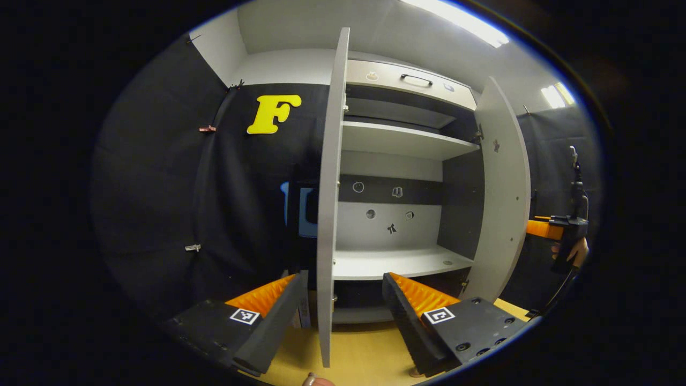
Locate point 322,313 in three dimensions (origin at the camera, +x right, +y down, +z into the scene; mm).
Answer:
(-22, 152, 151)

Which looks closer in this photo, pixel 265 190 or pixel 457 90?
pixel 457 90

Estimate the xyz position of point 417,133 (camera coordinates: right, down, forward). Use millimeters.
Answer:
(223, -209, 443)

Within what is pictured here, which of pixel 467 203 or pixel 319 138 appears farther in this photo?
pixel 319 138

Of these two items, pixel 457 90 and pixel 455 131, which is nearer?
pixel 457 90

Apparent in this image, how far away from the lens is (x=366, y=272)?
428 mm

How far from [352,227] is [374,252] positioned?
0.15 meters

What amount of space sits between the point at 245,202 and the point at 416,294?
0.85 meters

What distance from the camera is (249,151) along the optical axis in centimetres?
76.5

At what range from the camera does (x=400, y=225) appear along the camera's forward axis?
690 millimetres

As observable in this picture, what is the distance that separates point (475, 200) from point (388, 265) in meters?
0.39

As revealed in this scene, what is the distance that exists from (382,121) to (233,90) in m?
0.92

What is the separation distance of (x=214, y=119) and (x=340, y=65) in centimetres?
97.2

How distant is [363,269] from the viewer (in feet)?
1.49

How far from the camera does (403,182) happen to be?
27.02 inches

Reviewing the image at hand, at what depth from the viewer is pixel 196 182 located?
2.237ft

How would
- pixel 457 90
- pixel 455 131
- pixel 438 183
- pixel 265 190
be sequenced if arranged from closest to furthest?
pixel 457 90, pixel 455 131, pixel 438 183, pixel 265 190

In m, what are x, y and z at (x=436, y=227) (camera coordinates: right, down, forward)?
(0.438, 0.169, 0.696)

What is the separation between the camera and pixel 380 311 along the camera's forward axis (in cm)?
45.4

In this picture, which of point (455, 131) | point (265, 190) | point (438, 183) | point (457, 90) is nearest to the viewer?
point (457, 90)

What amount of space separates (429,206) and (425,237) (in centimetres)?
16.6

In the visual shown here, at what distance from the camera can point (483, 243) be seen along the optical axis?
382 millimetres

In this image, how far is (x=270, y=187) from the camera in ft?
2.60
